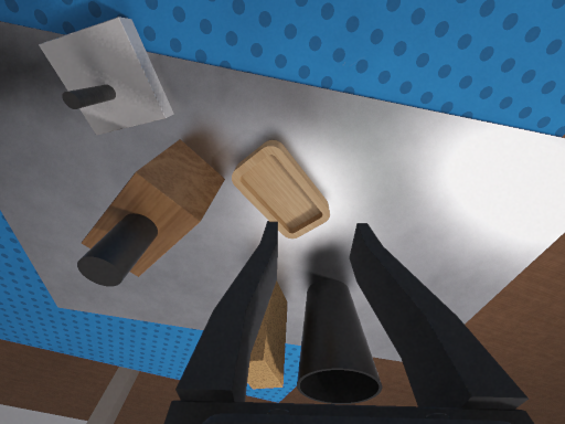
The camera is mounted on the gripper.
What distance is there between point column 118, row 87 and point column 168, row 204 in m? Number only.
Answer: 0.099
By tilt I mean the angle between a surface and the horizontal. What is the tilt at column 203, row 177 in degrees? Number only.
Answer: 90
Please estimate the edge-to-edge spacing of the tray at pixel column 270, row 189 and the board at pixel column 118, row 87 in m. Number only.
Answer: 0.067
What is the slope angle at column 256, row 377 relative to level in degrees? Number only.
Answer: 0
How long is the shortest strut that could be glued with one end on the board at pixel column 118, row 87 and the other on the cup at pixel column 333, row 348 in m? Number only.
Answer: 0.242
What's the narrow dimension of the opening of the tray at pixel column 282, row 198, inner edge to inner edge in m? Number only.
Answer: 0.041
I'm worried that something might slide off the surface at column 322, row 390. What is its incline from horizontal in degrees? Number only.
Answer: 83
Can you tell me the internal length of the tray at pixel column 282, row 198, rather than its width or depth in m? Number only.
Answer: 0.080
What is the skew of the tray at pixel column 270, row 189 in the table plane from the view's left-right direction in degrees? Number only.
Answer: 51
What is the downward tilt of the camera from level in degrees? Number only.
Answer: 56
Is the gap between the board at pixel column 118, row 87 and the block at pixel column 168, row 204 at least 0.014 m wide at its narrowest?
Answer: yep
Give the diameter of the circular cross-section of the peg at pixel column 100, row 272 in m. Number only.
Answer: 0.027
